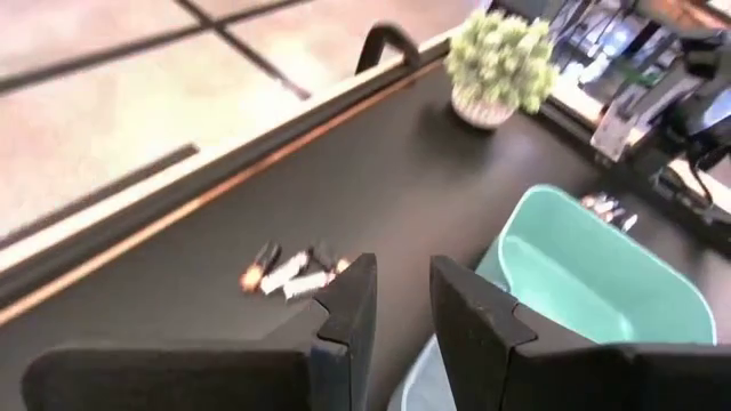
What distance is the teal bin located at x=562, y=260 from the robot's fingertips? 379 millimetres.
Compute the distance between the fingertips and the silvery-white battery located at x=288, y=270. 232 millimetres.
